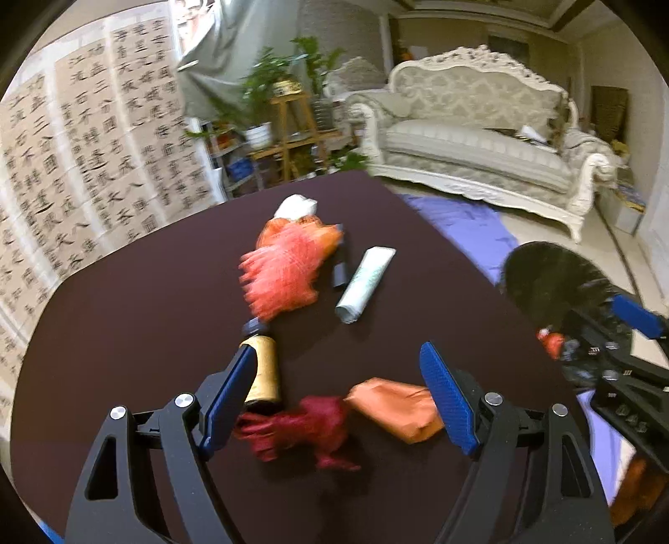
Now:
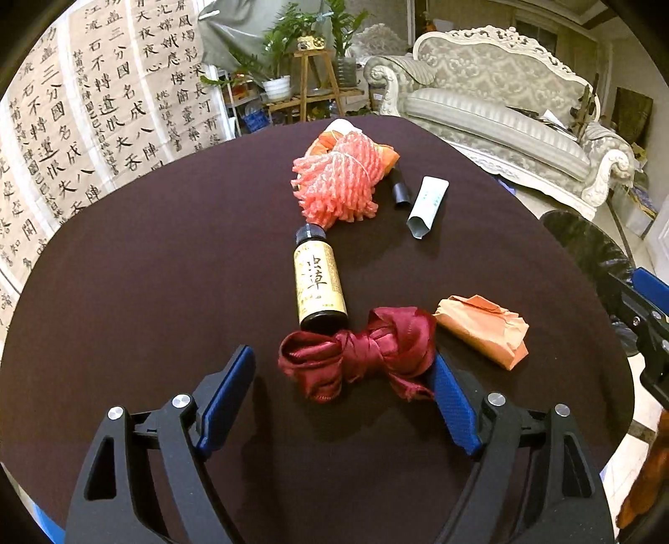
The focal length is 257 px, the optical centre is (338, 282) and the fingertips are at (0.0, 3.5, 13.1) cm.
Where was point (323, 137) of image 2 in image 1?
[270, 224]
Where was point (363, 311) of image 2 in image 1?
[295, 398]
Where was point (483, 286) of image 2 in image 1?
[408, 363]
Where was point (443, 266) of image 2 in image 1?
[370, 347]
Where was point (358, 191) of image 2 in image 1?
[295, 285]
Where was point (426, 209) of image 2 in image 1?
[357, 293]
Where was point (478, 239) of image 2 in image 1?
[413, 313]
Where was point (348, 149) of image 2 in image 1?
[285, 245]
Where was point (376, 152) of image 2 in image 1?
[313, 243]
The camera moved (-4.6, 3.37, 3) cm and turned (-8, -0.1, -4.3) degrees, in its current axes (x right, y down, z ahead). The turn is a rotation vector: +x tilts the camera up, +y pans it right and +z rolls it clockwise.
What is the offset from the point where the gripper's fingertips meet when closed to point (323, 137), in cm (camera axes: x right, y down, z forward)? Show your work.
Match in image 1: (270, 224)
Lens distortion: significant, but it mostly cancels in the depth
Without the rotation = (270, 224) rotated by (8, 0.1, 4.3) degrees = (274, 180)
Shift in x = 274 - 323 = -49 px
Pixels from centre = 274 - 338 = -64 px
Depth = (focal length * move right - pixels from centre * move ahead) / shift = (257 * (-4.6) - (-64) * 3) / (-49) = (-1182.2 - (-192)) / (-49) = -990.2 / (-49) = 20.2 cm
Right of the camera: about -1.3 cm
Down from the camera: about -12.9 cm
Offset = (right, down, depth) - fingertips = (-1.3, -12.9, 20.2) - (0.0, 3.5, 13.1) = (-1.3, -16.4, 7.1) cm
Between the fingers? no
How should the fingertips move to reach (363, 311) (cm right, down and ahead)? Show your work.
Match in image 1: (295, 398)
Lens distortion: small
Without the rotation = (295, 398) rotated by (8, 0.1, 4.3) degrees = (291, 354)
Shift in x = 291 - 363 = -72 px
Pixels from centre = 291 - 338 = -47 px
Depth = (focal length * move right - pixels from centre * move ahead) / shift = (257 * (-4.6) - (-47) * 3) / (-72) = (-1182.2 - (-141)) / (-72) = -1041.2 / (-72) = 14.5 cm
Right of the camera = (x - centre x) * depth / focal length = (363 - 338) * 14.5 / 257 = 1.4 cm
Down from the camera = (y - centre y) * depth / focal length = (311 - 282) * 14.5 / 257 = 1.6 cm
Offset = (right, down, depth) - fingertips = (1.4, 1.6, 14.5) - (0.0, 3.5, 13.1) = (1.4, -1.9, 1.4) cm
Between the fingers? no
